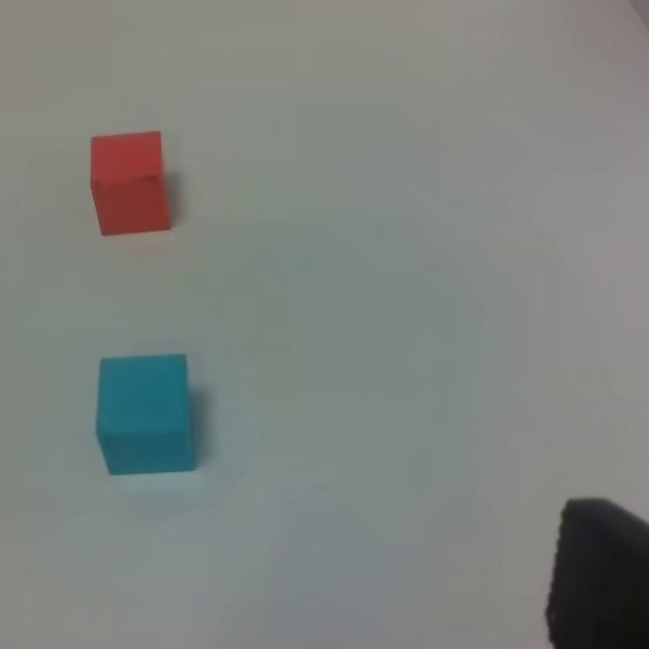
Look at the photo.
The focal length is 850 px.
Prompt: After the wrist spins the camera 180 degrees about its viewing axis, where does the red block seen at (x=129, y=183) appear, left or right?
Response: Right.

Prompt: If you had to point to where the red block seen at (x=129, y=183) isn't, would you point right or left of centre?
Response: Right.

Prompt: Turn the image a quarter turn anticlockwise: which of the blue block seen at (x=147, y=410) or the red block seen at (x=129, y=183) is then nearer the right-hand edge?
Response: The blue block.

Prompt: Where, left or right, would the blue block seen at (x=147, y=410) be in a top-bottom flipped copy of the picture?
Response: Left.

